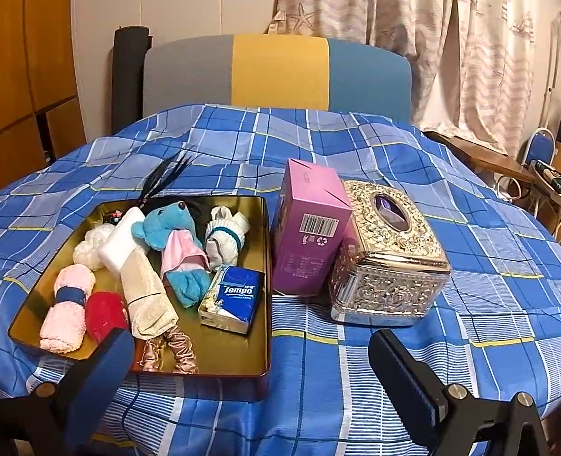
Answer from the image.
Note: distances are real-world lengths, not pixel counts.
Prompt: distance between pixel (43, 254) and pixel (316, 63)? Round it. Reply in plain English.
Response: It comes to 110cm.

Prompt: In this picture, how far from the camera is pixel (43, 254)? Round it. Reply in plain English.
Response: That's 36cm.

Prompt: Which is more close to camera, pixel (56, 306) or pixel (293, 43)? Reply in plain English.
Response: Pixel (56, 306).

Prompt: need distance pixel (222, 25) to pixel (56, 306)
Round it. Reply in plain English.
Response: It comes to 134cm.

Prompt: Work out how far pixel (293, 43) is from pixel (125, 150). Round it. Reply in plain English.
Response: Close to 77cm.

